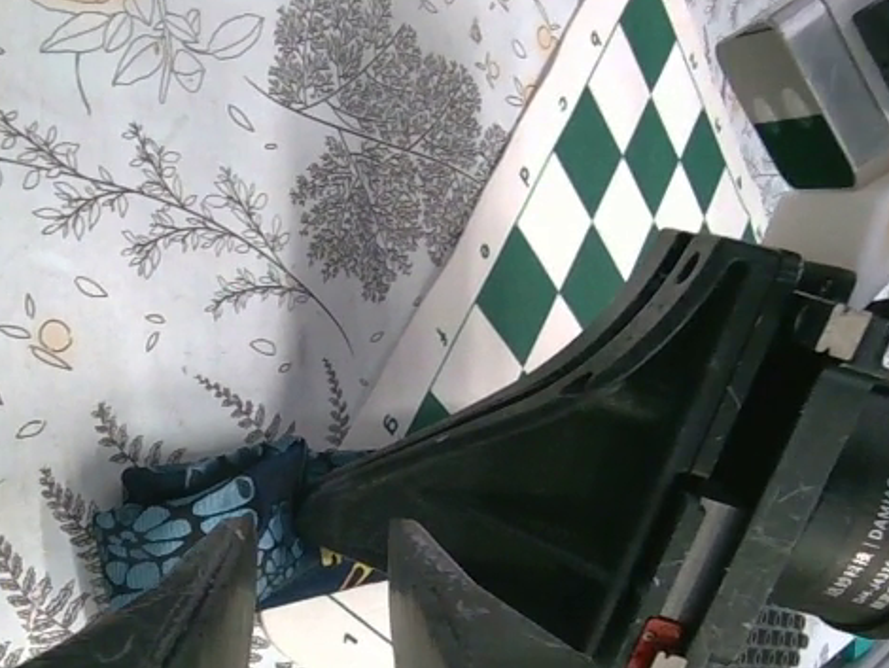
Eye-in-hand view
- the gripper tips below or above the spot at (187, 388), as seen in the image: below
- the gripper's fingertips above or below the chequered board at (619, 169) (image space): below
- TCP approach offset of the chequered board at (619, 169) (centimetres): 21.9
